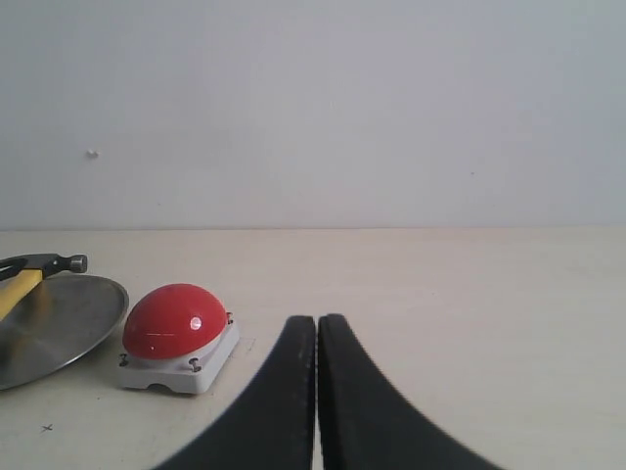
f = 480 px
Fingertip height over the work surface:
21.9 cm.
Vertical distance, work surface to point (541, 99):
17.5 cm.
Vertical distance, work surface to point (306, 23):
28.5 cm.
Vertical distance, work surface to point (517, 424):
0.0 cm.
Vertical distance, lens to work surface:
29.6 cm.
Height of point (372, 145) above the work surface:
12.4 cm.
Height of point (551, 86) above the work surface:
18.9 cm.
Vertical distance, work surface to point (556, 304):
0.0 cm.
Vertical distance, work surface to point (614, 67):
20.8 cm.
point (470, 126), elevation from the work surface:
14.6 cm.
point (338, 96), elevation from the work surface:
19.2 cm.
